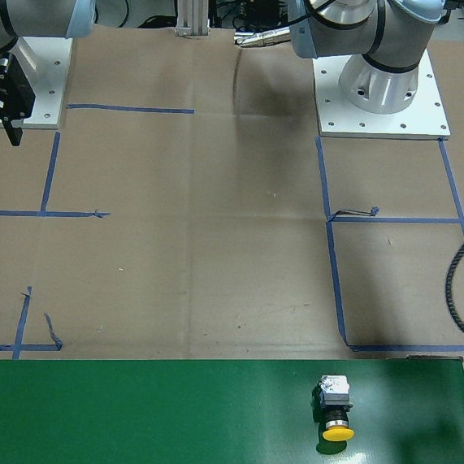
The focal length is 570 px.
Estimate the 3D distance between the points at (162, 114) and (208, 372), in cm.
54.8
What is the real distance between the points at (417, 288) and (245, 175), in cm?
36.3
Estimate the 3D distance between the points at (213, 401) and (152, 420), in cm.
8.3
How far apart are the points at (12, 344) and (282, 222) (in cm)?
47.7
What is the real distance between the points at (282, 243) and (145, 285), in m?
0.240
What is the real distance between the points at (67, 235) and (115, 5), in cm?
169.2
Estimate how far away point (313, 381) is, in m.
0.767
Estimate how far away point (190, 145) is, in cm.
105.1
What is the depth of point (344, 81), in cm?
110.7
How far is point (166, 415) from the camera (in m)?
0.737
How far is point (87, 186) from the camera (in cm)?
99.4
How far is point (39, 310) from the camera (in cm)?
87.4
